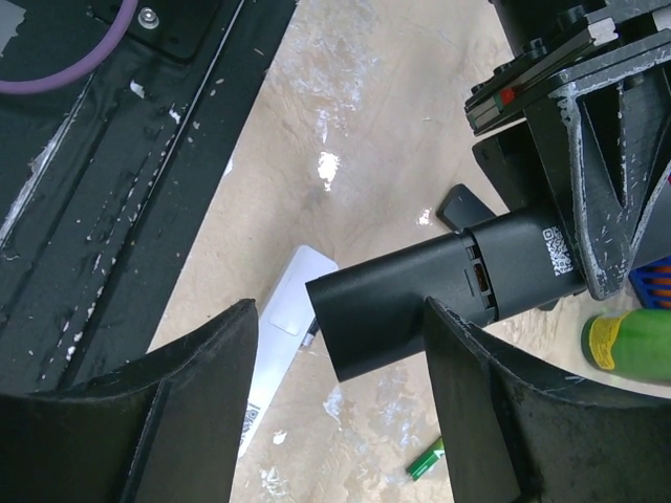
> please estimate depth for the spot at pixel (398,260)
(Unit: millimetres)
153 millimetres
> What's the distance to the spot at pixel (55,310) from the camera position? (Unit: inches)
10.0 inches
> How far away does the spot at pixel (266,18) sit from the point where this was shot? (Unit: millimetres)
332 millimetres
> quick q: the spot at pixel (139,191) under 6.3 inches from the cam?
no
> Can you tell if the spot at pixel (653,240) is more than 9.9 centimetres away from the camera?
yes
